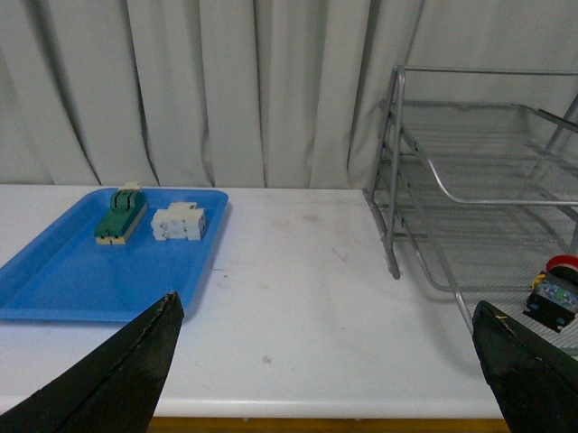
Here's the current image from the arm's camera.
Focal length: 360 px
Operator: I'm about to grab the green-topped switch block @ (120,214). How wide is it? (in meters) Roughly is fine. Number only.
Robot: 0.06
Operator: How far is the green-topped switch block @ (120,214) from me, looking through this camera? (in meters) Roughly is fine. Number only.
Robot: 0.60
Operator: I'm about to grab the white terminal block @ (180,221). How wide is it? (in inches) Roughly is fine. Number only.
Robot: 3
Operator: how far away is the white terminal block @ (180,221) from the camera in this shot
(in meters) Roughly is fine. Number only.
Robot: 0.58
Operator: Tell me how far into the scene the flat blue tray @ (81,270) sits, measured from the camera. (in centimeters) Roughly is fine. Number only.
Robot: 52
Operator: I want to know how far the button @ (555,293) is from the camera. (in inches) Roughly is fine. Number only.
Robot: 13
